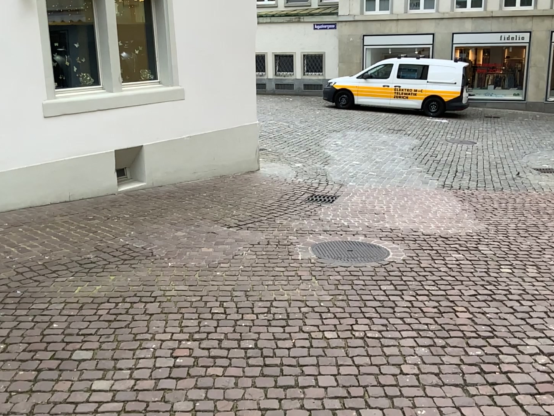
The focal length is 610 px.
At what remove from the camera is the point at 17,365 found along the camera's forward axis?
3.28 m

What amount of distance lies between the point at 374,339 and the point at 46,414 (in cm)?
183

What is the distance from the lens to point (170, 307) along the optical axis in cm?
413

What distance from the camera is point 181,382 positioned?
3.13m

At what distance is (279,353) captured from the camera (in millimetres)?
3462

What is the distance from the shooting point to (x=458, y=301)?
14.1 ft

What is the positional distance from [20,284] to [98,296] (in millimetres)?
666

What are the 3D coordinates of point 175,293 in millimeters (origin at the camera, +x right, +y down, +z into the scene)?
(-722, 608, 4408)

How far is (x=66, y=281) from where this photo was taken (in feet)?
15.1

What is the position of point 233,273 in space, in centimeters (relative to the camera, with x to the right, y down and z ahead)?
(-34, 51, 487)

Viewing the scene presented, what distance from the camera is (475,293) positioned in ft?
14.6

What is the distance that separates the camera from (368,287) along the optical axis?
4567 millimetres

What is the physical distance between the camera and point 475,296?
4.39 metres

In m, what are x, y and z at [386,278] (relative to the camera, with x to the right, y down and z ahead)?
(0.85, 0.55, 4.76)
